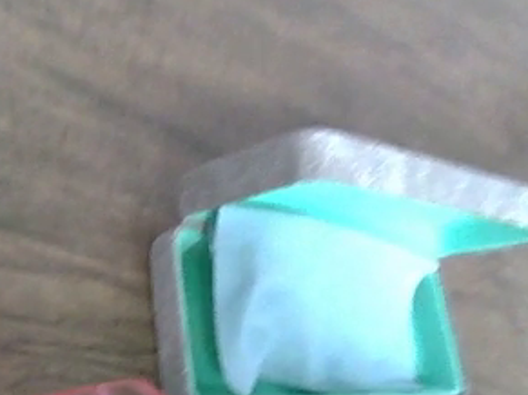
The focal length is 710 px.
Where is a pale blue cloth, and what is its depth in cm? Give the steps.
Position in the image: (312, 296)
Edges: (300, 389), (329, 223)
Span in pixels = sqrt((329 - 300)**2 + (389 - 223)**2) = 169 px
Actual span ~ 6.5 cm
Depth = focal length * actual span / span in pixels = 710 * 6.5 / 169 = 27.3 cm
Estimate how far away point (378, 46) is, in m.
0.419
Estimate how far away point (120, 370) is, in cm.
23.6
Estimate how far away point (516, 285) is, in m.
0.416
